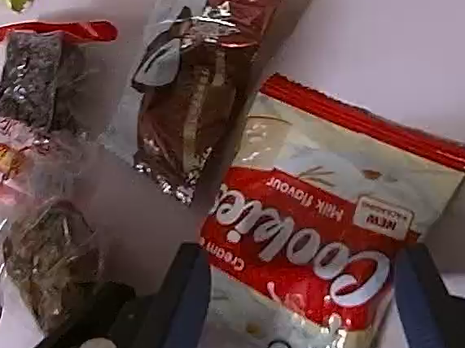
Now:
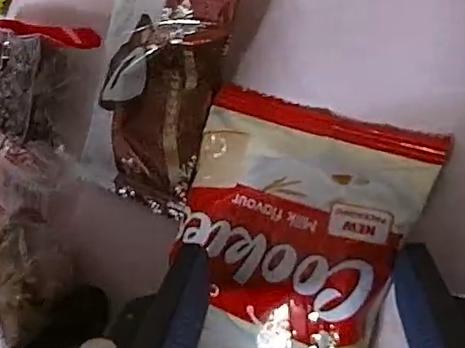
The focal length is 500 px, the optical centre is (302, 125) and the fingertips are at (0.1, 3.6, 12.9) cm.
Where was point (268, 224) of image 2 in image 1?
[297, 209]
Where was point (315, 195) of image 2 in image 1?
[345, 187]
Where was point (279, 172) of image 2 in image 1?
[314, 162]
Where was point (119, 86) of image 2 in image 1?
[152, 72]
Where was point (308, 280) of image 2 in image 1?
[328, 265]
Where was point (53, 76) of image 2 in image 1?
[73, 70]
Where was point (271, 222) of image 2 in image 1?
[301, 207]
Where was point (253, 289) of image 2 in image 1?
[276, 267]
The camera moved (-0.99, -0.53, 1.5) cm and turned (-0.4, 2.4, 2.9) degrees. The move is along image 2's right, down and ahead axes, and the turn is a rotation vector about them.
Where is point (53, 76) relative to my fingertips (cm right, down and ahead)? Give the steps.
Match in image 1: (73, 70)
Lens distortion: too large to triangulate
Estimated depth: about 16.9 cm
Right of the camera: about -9.3 cm
Down from the camera: about -1.8 cm
From the fingertips = (right, down, depth) - fingertips = (-9.3, -1.8, 16.9) - (0.1, 3.6, 12.9) = (-9.4, -5.4, 4.0) cm
Between the fingers? no
